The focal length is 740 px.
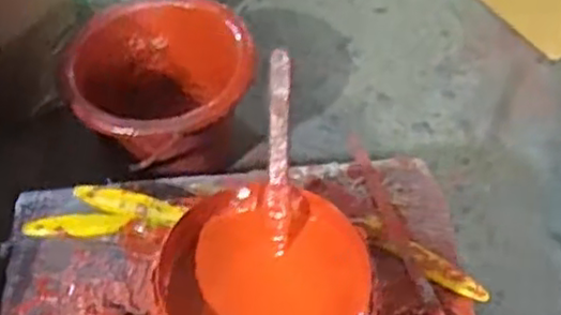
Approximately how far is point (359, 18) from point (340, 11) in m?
0.030

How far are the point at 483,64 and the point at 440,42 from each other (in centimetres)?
7.0

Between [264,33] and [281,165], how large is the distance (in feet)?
2.024

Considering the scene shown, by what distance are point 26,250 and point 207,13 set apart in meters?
0.384

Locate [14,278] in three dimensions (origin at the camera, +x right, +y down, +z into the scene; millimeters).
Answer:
(-232, 105, 627)

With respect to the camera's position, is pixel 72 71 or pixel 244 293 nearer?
pixel 244 293

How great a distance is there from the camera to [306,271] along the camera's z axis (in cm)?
49.8

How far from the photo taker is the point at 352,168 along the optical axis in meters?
0.690

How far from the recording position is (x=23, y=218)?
67.8 centimetres

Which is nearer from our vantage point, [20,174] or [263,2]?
[20,174]

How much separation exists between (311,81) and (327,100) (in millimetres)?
39

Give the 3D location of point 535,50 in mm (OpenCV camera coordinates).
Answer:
(359, -149, 1062)

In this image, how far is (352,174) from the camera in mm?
688

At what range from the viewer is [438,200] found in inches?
26.19

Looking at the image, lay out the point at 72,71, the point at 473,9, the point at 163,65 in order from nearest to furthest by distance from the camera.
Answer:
1. the point at 72,71
2. the point at 163,65
3. the point at 473,9

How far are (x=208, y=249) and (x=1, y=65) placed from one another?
0.551 meters

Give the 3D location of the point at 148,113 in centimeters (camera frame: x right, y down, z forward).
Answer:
(-17.3, -5.8, 95.9)

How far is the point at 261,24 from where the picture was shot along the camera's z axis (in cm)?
109.4

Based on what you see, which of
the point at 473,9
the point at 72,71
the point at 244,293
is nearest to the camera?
the point at 244,293

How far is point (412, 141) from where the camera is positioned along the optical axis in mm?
942

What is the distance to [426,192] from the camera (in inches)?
26.49

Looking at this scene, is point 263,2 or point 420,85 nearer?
point 420,85

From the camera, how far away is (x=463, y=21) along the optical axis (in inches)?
43.26
